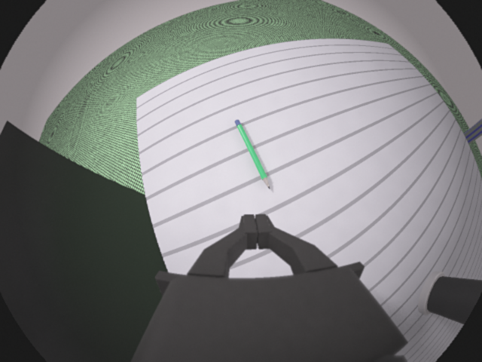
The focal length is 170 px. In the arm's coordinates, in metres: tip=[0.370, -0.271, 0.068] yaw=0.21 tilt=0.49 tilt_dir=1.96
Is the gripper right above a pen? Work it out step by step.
Pen: at (252, 152)
Where the gripper would land: (256, 224)
Gap right in the picture ≈ -0.001 m
Gap up in the picture ≈ 0.095 m
Picture right, in the arm's axes = (cos(yaw), sin(yaw)) = (cos(0.21), sin(0.21)) = (0.978, 0.208)
Picture up, in the arm's axes = (-sin(yaw), cos(yaw)) = (-0.208, 0.978)
Move = gap right × picture right + gap up × picture up = -0.001 × (0.978, 0.208) + 0.095 × (-0.208, 0.978) = (-0.021, 0.093) m
New position = tip + move = (0.370, -0.271) + (-0.021, 0.093) = (0.349, -0.178) m
Distance to move = √((-0.021)² + 0.093²) = 0.095 m
Lined up (within 0.02 m)? 0.095 ≥ 0.02, so no
